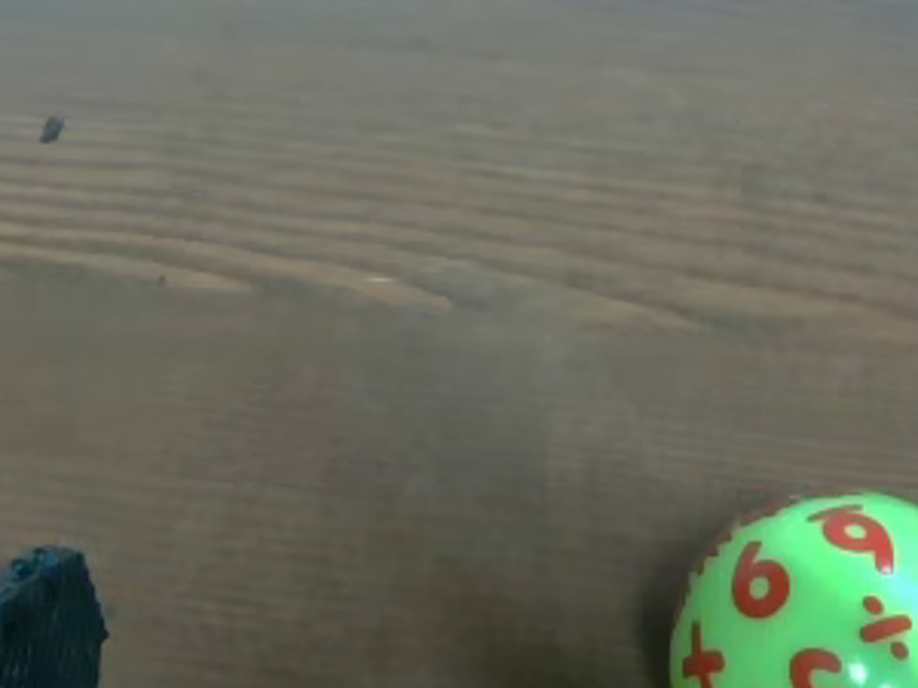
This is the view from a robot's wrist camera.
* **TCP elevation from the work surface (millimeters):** 124
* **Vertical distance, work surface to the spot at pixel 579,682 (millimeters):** 0
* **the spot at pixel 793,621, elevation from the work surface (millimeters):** 61
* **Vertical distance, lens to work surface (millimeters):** 213
